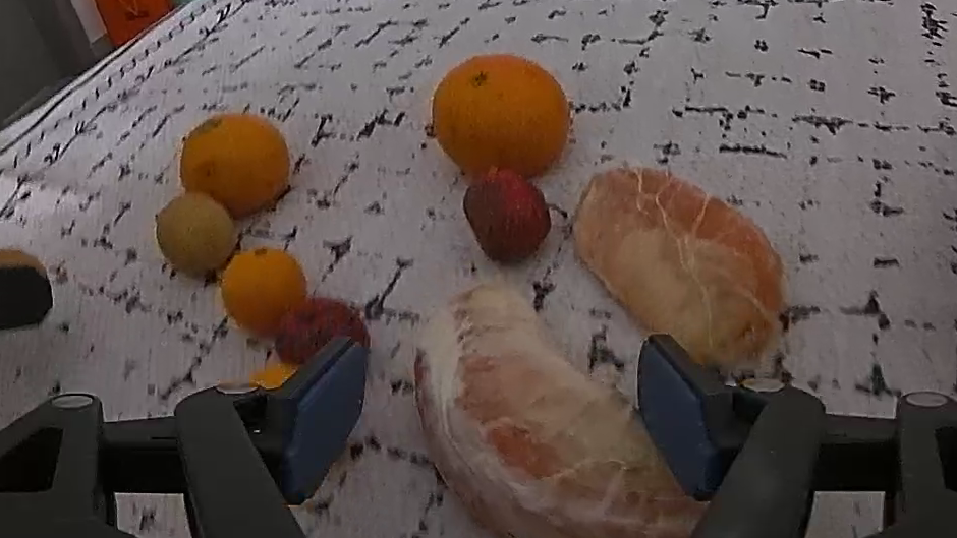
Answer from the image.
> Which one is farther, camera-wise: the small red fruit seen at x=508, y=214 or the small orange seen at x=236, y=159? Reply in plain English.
Seen from the camera, of the small red fruit seen at x=508, y=214 and the small orange seen at x=236, y=159 the further one is the small orange.
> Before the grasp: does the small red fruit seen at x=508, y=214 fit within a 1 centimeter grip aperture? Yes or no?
no
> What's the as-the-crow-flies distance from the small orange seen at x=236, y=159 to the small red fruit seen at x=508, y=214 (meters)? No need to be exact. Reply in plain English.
The estimated distance from the small red fruit seen at x=508, y=214 to the small orange seen at x=236, y=159 is 0.10 meters.
